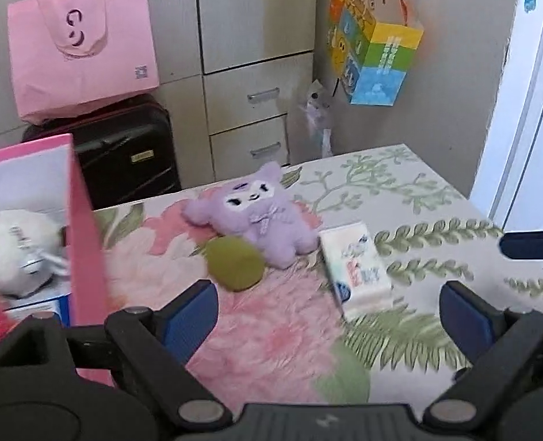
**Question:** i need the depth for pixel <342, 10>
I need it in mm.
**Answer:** 854

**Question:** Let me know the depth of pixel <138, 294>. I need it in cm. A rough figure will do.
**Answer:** 35

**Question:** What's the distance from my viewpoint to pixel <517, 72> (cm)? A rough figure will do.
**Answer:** 63

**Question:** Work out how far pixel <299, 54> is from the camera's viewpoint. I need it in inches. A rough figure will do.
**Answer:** 46

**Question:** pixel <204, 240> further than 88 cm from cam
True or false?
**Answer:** False

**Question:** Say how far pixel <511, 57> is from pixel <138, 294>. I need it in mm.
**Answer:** 662

